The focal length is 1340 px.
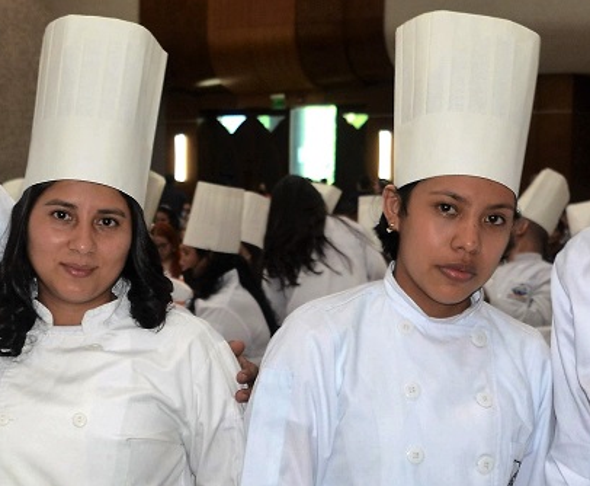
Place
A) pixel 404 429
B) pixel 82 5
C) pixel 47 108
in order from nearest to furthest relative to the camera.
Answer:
pixel 404 429
pixel 47 108
pixel 82 5

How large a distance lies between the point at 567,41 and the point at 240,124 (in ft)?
12.6

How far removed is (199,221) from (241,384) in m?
3.43

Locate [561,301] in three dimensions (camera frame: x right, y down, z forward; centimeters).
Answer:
(32, 7, 163)

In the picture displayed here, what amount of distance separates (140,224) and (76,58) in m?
0.26

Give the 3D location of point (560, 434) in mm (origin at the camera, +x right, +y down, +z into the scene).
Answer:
(321, 231, 1615)

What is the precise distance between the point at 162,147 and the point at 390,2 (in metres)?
3.50

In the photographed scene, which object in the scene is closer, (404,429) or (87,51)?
(404,429)

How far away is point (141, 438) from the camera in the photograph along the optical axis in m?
1.64

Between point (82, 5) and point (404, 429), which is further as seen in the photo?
point (82, 5)

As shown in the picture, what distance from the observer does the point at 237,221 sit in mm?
5401

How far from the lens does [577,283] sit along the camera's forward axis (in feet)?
5.28

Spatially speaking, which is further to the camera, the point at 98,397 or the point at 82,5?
the point at 82,5

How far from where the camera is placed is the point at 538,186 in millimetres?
6460

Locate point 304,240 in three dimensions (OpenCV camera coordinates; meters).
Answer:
(0.03, -0.01, 4.90)

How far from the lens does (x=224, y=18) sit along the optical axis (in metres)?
12.4

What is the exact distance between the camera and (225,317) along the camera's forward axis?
14.8 feet

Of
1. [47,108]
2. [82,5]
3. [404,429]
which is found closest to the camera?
[404,429]

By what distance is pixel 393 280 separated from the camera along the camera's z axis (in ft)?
5.33

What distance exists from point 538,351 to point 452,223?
0.20 metres

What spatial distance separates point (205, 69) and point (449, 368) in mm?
11404

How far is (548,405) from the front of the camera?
1653mm

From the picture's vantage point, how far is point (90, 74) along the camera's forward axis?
1853mm
